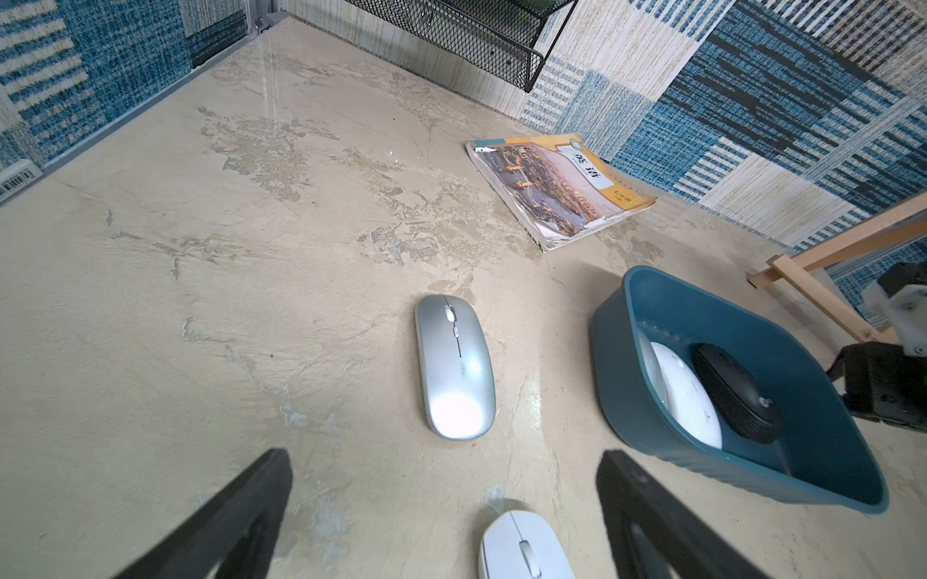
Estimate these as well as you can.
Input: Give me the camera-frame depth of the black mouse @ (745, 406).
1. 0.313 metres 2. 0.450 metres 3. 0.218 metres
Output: 1
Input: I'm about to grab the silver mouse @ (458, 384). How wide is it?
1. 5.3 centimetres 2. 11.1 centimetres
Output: 1
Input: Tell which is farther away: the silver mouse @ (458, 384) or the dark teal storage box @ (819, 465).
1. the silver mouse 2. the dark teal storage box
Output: 2
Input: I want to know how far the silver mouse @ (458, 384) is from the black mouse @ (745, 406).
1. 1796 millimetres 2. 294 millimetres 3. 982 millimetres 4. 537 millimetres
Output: 2
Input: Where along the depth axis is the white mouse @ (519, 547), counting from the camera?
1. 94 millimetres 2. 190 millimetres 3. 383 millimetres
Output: 2
